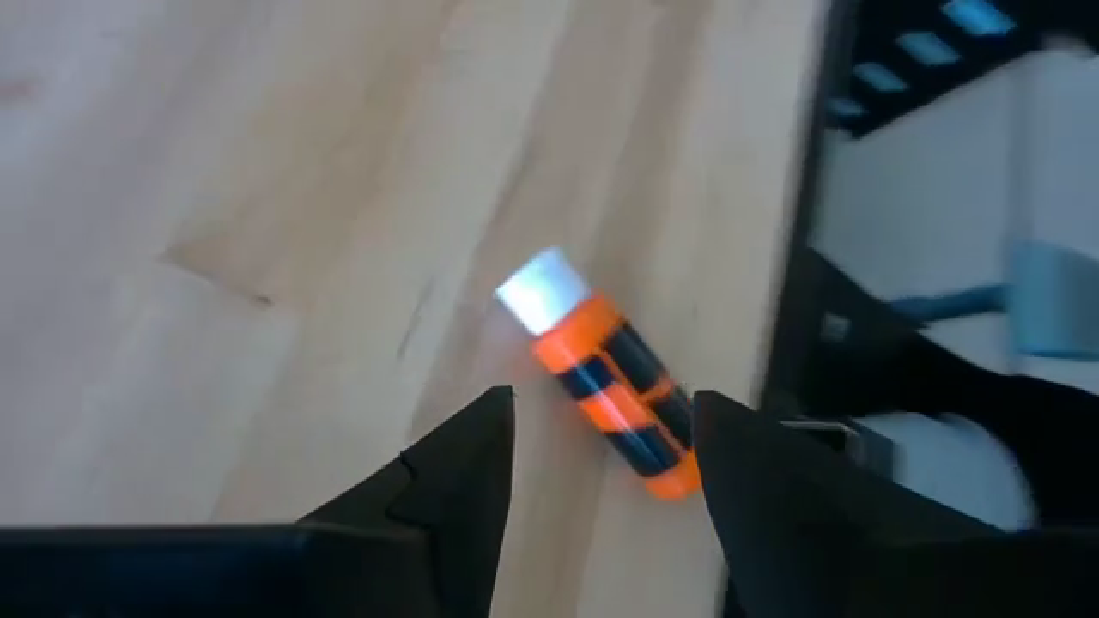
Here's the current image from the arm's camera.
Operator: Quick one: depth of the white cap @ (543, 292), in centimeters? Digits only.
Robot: 19
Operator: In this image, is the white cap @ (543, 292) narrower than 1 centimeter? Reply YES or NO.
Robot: NO
